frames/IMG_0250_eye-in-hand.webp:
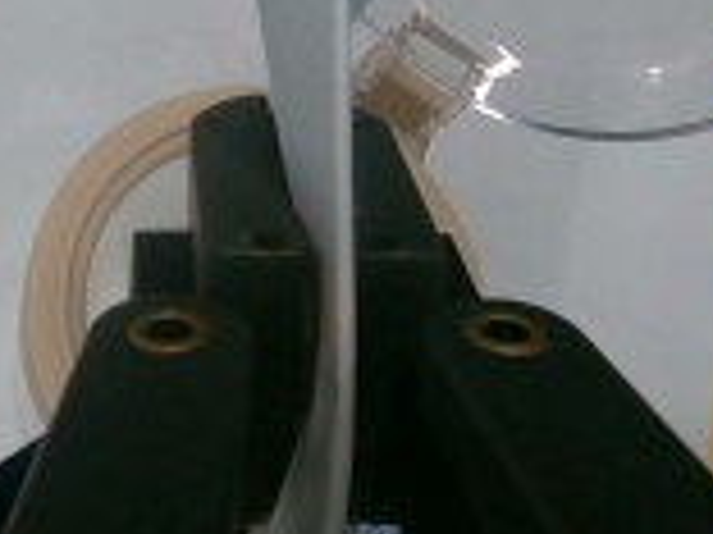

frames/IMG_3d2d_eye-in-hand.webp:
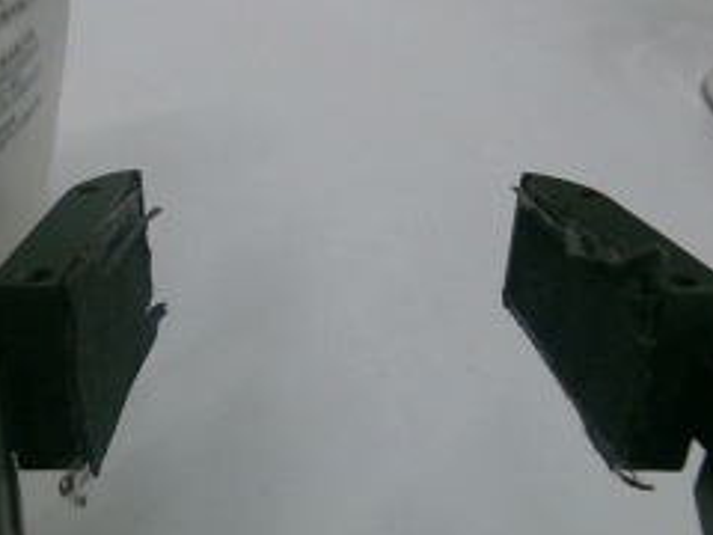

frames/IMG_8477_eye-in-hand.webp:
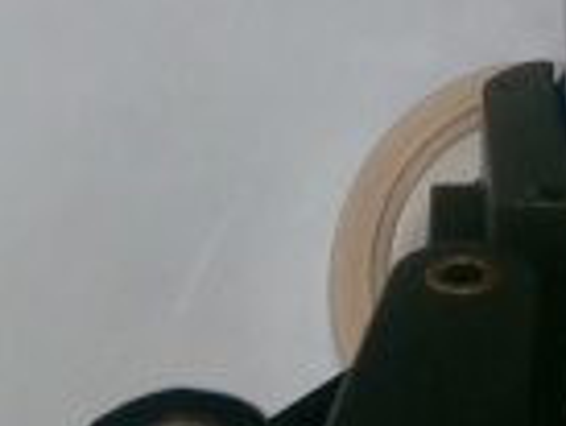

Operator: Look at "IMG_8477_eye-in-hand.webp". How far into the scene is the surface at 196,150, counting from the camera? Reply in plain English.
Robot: From the lens, the surface at 196,150 is about 25.8 centimetres away.
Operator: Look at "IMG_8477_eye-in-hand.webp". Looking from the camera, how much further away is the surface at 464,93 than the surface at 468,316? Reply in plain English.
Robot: With the surface at 468,316 set to zero depth, the surface at 464,93 sits at 8.9 centimetres.
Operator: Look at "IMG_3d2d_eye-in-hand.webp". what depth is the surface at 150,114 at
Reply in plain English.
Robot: The surface at 150,114 is at a depth of 20.3 centimetres.
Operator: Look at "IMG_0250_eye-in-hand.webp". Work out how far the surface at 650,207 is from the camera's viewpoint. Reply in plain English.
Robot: The surface at 650,207 lies at roughly 32.5 centimetres from the camera.
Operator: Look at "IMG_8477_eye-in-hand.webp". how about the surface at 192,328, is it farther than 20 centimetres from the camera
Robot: Yes
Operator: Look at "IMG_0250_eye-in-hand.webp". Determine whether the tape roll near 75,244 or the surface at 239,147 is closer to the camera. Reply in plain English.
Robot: Depth-wise, of the tape roll near 75,244 and the surface at 239,147, the nearer is the surface at 239,147.
